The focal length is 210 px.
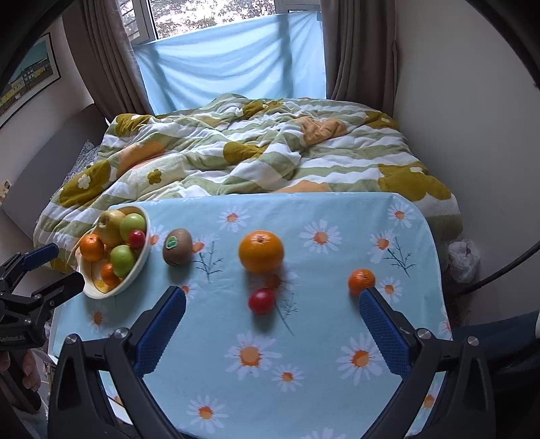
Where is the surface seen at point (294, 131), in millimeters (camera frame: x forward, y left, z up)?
(714, -89, 371)

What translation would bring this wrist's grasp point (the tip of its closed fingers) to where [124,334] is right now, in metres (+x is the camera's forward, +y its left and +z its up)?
(-0.069, 0.060, -0.006)

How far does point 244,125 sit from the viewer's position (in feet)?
3.01

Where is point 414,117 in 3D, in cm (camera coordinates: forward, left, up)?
(76.6, -75.0, 59.3)

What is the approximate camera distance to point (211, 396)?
185 millimetres

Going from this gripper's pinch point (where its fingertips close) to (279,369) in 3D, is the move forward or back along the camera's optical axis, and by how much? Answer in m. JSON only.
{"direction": "forward", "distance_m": 0.074}

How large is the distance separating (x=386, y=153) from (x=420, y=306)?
61.3 cm

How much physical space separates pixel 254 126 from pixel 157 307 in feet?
3.17

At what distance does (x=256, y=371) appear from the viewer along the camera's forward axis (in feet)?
0.67

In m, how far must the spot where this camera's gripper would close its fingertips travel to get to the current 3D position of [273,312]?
0.13

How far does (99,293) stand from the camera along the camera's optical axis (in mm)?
261

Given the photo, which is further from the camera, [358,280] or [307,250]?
[307,250]

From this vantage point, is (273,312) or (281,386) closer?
(281,386)

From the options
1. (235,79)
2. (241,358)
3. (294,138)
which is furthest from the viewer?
(235,79)

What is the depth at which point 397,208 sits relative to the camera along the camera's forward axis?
12.45 inches

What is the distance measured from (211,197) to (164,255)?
0.484 feet

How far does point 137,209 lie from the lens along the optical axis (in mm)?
338

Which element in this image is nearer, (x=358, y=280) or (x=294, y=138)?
(x=358, y=280)

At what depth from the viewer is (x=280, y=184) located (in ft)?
2.06

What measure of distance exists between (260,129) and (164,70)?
3.349 feet

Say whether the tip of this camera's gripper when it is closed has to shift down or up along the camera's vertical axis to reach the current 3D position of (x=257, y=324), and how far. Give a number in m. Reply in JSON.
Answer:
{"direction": "down", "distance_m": 0.080}

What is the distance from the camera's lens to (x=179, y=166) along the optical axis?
0.71m

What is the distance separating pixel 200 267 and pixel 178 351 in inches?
5.03

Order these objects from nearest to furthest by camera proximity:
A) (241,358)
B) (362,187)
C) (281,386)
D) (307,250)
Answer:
1. (281,386)
2. (241,358)
3. (307,250)
4. (362,187)

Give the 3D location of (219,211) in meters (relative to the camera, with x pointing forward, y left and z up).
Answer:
(0.354, 0.089, 0.033)

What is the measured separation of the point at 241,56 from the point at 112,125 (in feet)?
3.01

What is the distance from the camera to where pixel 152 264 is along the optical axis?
30.3 cm
